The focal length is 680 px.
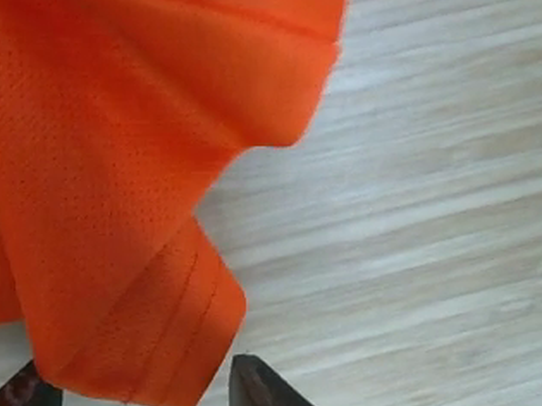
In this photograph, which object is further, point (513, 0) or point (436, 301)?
point (436, 301)

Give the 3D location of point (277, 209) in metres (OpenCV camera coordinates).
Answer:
(0.001, 0.001, 0.148)

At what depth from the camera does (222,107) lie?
11.8 cm

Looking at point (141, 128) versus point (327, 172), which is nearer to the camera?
point (141, 128)

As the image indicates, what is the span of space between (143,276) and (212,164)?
0.083 ft

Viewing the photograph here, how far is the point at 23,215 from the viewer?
4.43 inches

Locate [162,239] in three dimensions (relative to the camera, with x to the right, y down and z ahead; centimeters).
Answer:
(-2.0, 0.7, 12.5)

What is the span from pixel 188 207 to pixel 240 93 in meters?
0.024

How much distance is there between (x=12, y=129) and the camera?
10.8 cm

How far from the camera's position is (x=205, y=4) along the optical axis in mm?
105

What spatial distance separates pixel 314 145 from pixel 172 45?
46 mm

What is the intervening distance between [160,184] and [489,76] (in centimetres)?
7.6

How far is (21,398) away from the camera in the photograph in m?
0.107

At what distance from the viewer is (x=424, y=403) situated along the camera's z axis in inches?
7.17

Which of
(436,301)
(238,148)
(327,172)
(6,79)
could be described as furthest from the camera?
(436,301)

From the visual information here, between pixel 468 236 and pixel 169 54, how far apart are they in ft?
0.295

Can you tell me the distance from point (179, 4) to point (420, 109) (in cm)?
6.6

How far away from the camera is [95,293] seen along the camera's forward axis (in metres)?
0.123

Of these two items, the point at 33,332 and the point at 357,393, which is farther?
the point at 357,393

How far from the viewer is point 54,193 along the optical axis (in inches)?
4.48

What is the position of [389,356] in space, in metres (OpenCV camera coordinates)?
(0.030, 0.039, 0.172)

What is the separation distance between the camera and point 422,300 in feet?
0.556

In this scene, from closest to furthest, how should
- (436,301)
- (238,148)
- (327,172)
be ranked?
(238,148)
(327,172)
(436,301)
